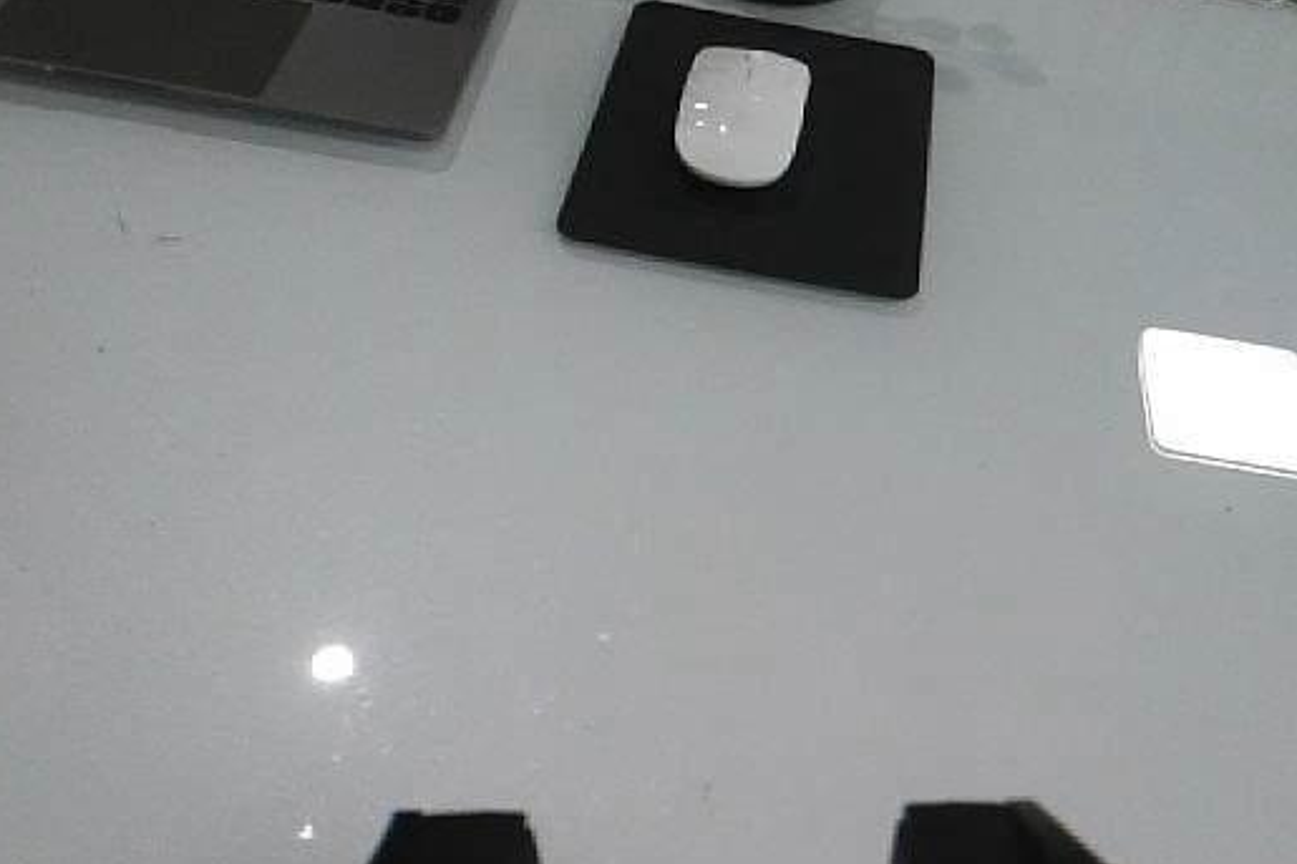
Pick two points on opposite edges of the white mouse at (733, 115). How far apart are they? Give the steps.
True size ≈ 5.8 cm
Edges: (680, 103), (800, 130)
Size in pixels = √((800 - 680)² + (130 - 103)²) = 123 px
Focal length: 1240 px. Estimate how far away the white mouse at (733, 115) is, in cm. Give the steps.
Distance from the camera = focal length × true size / size in pixels = 1240 × 5.8 / 123 = 58.5 cm
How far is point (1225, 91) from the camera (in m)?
0.684
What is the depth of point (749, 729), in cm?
41.1
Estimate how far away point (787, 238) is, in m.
0.564
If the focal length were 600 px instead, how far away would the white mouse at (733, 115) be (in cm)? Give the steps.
Distance from the camera = focal length × true size / size in pixels = 600 × 5.8 / 123 = 28.3 cm
